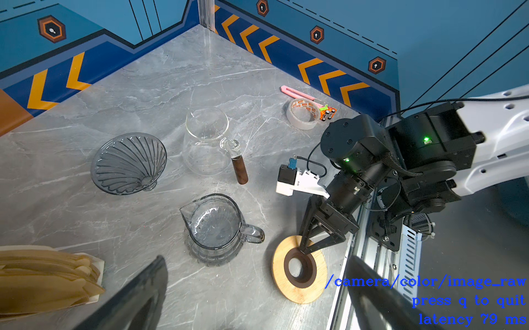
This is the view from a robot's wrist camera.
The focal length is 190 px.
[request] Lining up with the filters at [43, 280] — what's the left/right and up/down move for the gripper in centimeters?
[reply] left: 26.4 centimeters and down: 13.8 centimeters
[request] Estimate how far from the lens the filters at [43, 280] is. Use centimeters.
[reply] 22.9 centimeters
